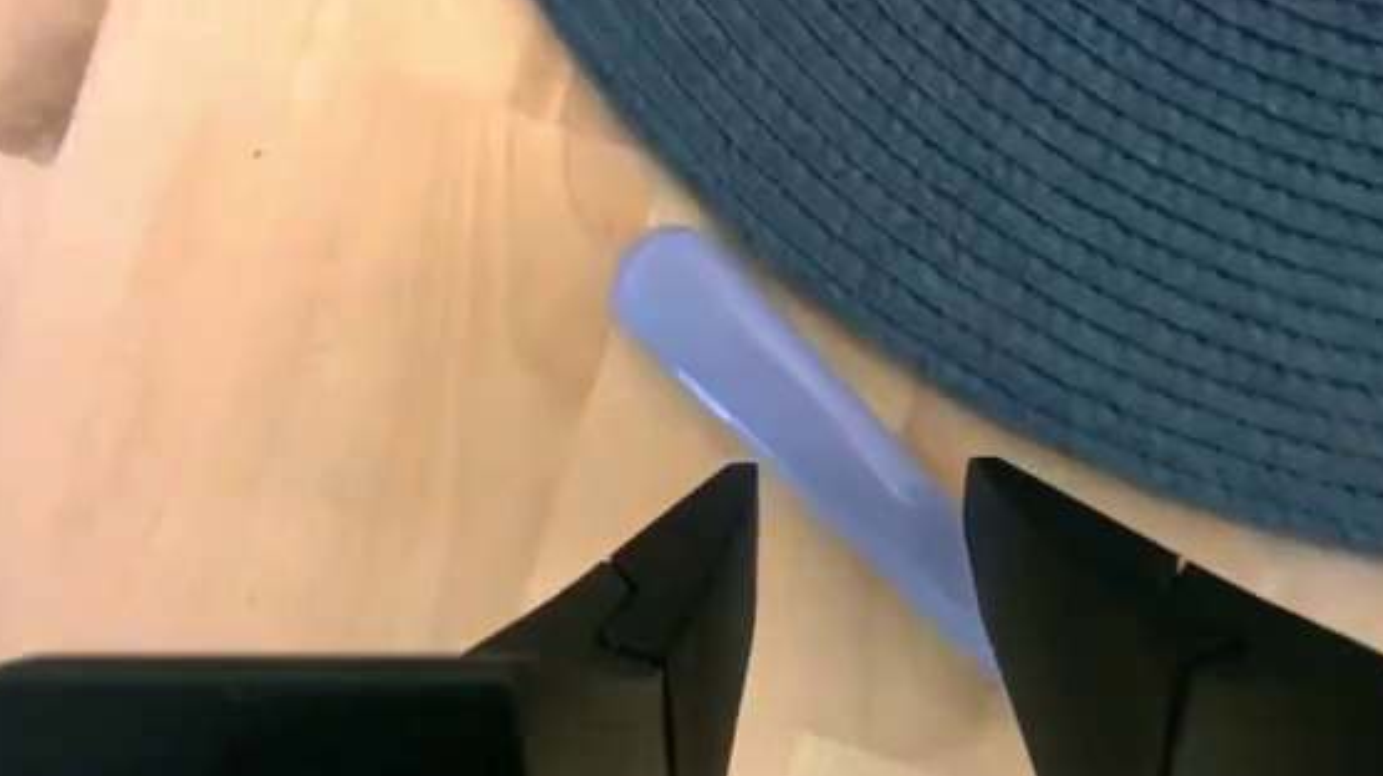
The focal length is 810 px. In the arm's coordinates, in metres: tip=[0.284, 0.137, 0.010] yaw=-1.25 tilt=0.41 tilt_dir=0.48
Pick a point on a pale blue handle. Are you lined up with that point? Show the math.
Pale blue handle: pixel (692, 309)
Where the gripper would land: (857, 483)
Error right in the picture ≈ -0.023 m
Error up in the picture ≈ 0.026 m
Picture right, in the arm's axes = (cos(yaw), sin(yaw)) = (cos(-1.25), sin(-1.25)) = (0.315, -0.949)
Picture up, in the arm's axes = (-sin(yaw), cos(yaw)) = (0.949, 0.315)
Move = error right × picture right + error up × picture up = -0.023 × (0.315, -0.949) + 0.026 × (0.949, 0.315) = (0.017, 0.030) m
Goal = tip + move = (0.284, 0.137) + (0.017, 0.030) = (0.301, 0.167) m
Length of the move = √(0.017² + 0.030²) = 0.034 m
Lined up (within 0.02 m)? 0.034 ≥ 0.02, so no
